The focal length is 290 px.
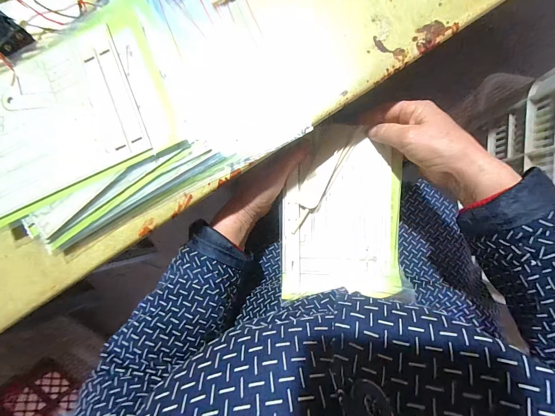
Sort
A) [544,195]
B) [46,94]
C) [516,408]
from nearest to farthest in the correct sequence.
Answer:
1. [516,408]
2. [544,195]
3. [46,94]

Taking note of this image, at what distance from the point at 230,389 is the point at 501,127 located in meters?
0.622

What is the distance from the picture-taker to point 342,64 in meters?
0.269

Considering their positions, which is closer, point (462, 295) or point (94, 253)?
point (94, 253)

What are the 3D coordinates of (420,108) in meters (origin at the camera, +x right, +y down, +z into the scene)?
(0.146, -0.102, 0.292)

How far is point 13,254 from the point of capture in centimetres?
29.2

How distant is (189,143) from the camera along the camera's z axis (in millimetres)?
260

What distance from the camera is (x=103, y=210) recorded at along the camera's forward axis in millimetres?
272

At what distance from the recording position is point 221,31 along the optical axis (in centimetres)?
27.1

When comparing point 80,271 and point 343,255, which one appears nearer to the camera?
point 80,271

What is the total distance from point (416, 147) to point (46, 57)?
36.9 centimetres

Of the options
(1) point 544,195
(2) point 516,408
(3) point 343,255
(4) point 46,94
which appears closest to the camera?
(2) point 516,408

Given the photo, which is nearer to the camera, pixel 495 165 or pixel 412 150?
pixel 495 165

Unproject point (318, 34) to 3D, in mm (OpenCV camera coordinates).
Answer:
(40, -166, 272)

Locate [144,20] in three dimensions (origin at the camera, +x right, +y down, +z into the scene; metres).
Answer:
(-0.123, -0.175, 0.265)

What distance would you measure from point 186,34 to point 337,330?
281mm

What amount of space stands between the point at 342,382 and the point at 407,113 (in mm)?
267

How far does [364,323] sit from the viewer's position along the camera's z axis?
179 millimetres

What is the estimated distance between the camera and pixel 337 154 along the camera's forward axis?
330 mm

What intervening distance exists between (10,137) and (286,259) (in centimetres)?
30.9

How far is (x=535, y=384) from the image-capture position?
0.147 m

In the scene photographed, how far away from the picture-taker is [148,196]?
0.901 ft
